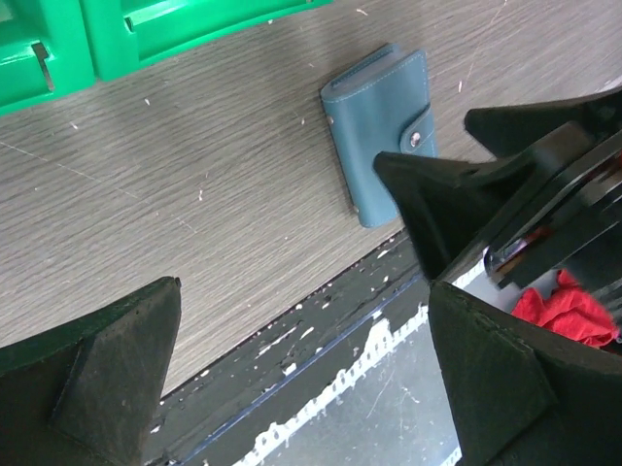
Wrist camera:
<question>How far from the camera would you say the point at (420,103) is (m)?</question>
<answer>It's roughly 0.282 metres from the lens.</answer>
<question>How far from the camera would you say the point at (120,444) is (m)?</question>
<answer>It's roughly 0.101 metres from the lens.</answer>
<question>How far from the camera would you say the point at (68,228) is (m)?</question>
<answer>It's roughly 0.200 metres from the lens.</answer>
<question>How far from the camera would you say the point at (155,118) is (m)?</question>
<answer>It's roughly 0.207 metres from the lens.</answer>
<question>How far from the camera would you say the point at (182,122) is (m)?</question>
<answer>It's roughly 0.216 metres from the lens.</answer>
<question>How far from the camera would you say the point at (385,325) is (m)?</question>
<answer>It's roughly 0.396 metres from the lens.</answer>
